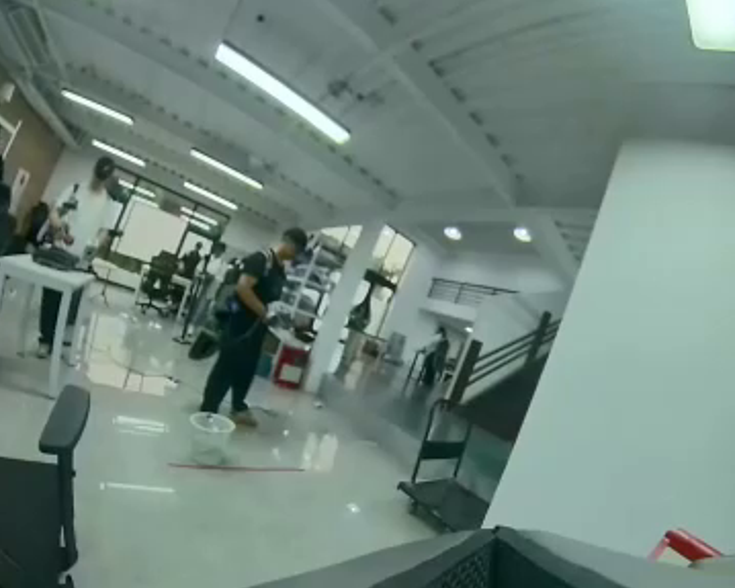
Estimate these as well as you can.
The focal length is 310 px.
more distant: point [688, 181] or point [428, 449]: point [428, 449]
lens-to-point [277, 126] distance (cm): 359
point [365, 224] depth from viewpoint (cm): 488
closer to camera (point [537, 101] vs point [283, 464]): point [537, 101]
distance from camera to point [693, 304] (cm): 69
